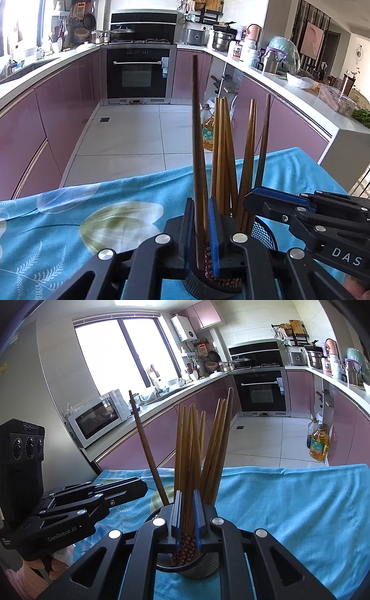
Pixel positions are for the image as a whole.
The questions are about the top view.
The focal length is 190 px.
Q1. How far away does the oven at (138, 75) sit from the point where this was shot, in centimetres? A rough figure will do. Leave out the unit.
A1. 208

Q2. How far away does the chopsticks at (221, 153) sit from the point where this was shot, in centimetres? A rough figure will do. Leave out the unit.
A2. 16

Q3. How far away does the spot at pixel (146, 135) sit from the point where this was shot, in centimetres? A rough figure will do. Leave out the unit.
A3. 175

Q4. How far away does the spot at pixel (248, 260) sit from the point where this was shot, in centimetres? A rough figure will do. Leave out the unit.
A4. 6

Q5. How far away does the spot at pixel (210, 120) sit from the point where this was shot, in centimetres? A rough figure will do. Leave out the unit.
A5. 156

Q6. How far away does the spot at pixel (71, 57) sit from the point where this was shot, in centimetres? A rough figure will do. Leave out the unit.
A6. 108

